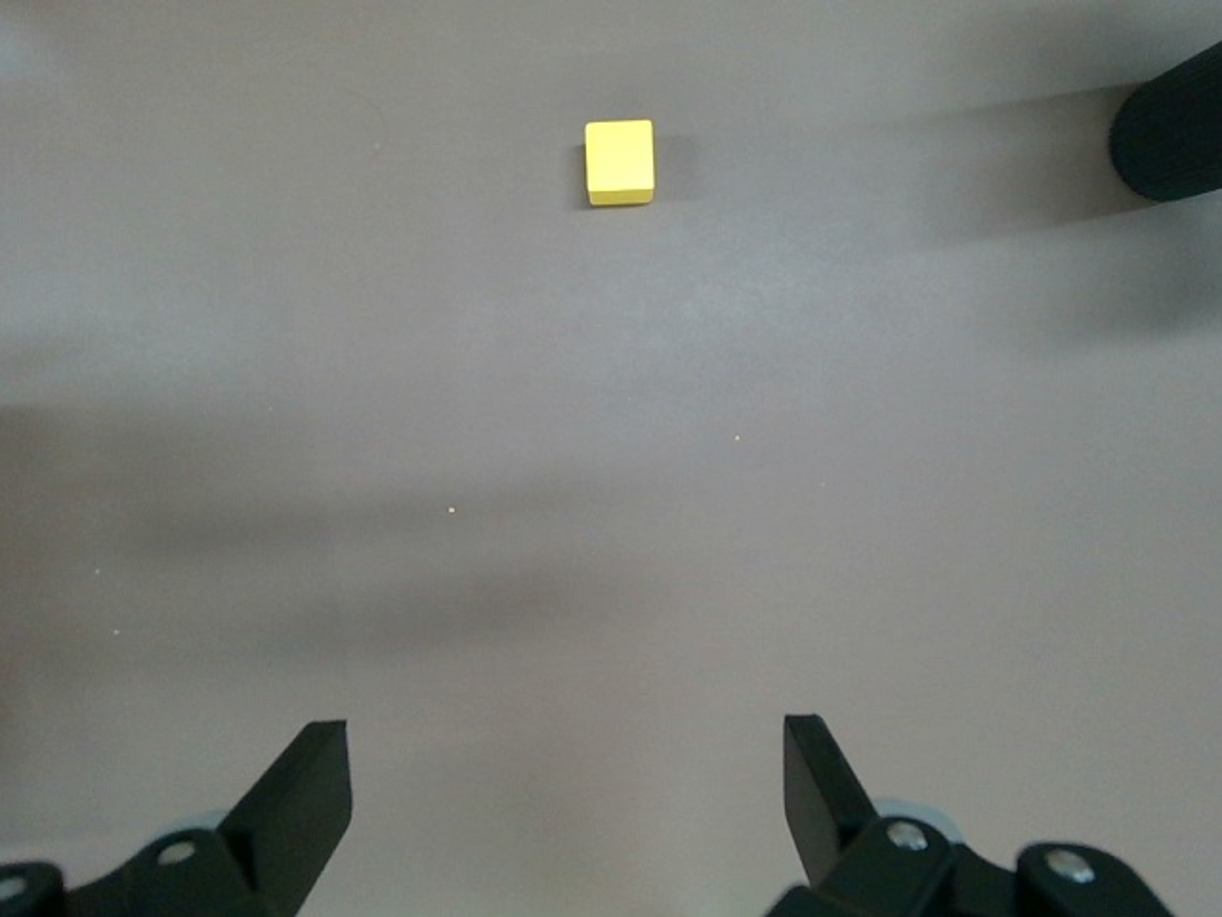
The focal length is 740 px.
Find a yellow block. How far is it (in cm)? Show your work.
Pixel: (617, 148)
Endpoints: (618, 121), (621, 203)
Span in the image = √((621 − 618)² + (203 − 121)²) = 82 px
Real span ≈ 5.7 cm
Distance = focal length × real span / span in the image = 740 × 5.7 / 82 = 51.4 cm
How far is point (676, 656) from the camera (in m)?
0.636
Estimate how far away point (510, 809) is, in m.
0.657
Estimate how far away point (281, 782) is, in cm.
12.4
